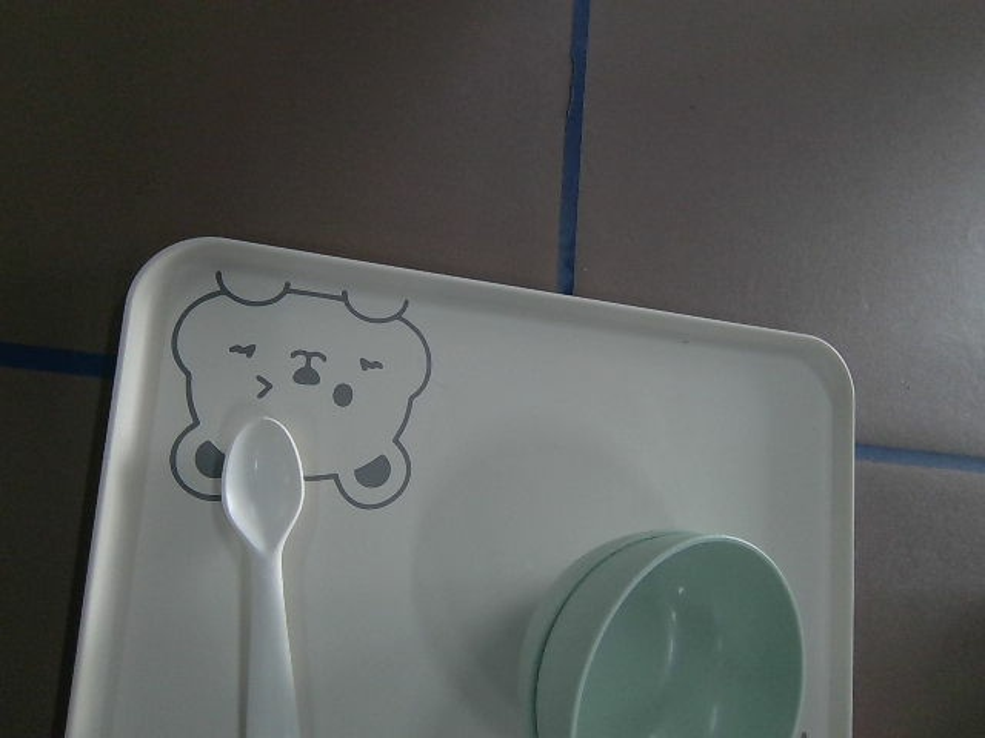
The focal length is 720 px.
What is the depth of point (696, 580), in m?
0.332
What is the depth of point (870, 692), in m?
0.410
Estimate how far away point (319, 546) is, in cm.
31.3
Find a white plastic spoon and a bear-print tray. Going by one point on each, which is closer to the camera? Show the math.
White plastic spoon: at (263, 554), depth ≈ 29.8 cm
Bear-print tray: at (617, 398), depth ≈ 37.2 cm
Comparison: 29.8 < 37.2
Answer: white plastic spoon
